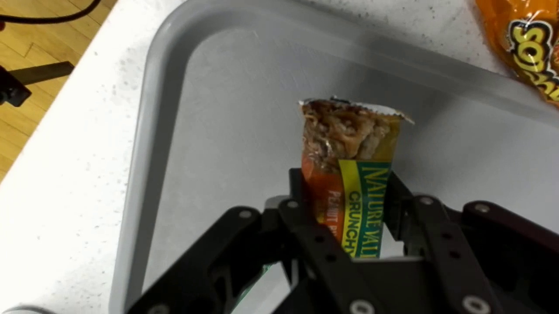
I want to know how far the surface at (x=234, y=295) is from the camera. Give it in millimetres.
Around 109mm.

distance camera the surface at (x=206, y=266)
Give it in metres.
Around 0.091m.

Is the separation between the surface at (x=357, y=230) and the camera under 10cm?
No.

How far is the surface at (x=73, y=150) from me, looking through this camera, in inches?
Around 8.6in.

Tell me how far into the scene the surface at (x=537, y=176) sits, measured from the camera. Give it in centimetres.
Around 25.3cm.

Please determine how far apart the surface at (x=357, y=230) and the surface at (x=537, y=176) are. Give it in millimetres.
Around 196mm.

